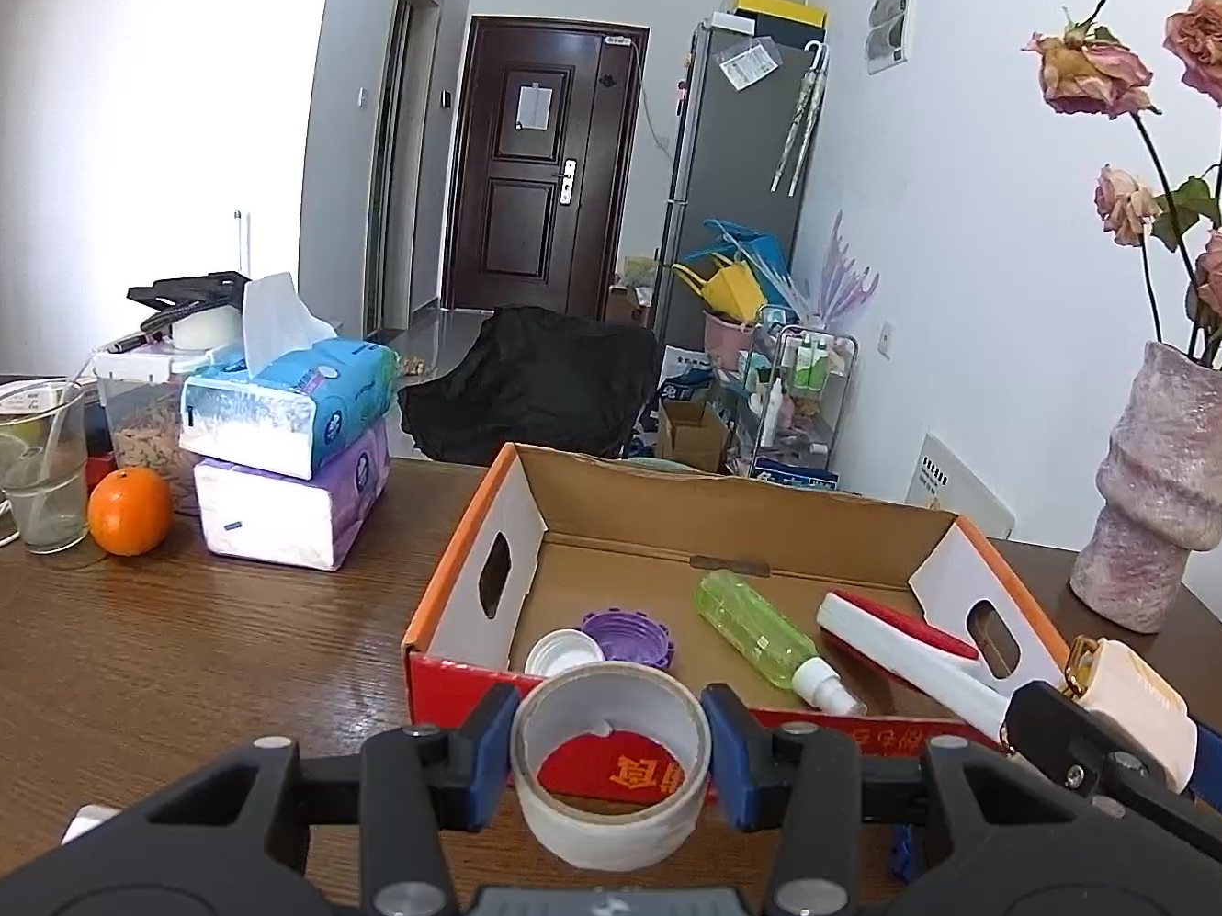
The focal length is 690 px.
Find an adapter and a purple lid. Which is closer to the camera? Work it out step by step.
Adapter: at (1131, 690), depth ≈ 13.6 cm
Purple lid: at (626, 638), depth ≈ 36.3 cm
Comparison: 13.6 < 36.3
Closer to the camera: adapter
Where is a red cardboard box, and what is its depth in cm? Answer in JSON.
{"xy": [469, 561], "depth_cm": 32.9}
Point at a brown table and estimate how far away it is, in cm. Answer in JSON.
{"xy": [156, 653], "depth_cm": 31.4}
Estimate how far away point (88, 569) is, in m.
0.36
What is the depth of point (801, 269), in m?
2.54
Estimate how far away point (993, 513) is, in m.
1.14
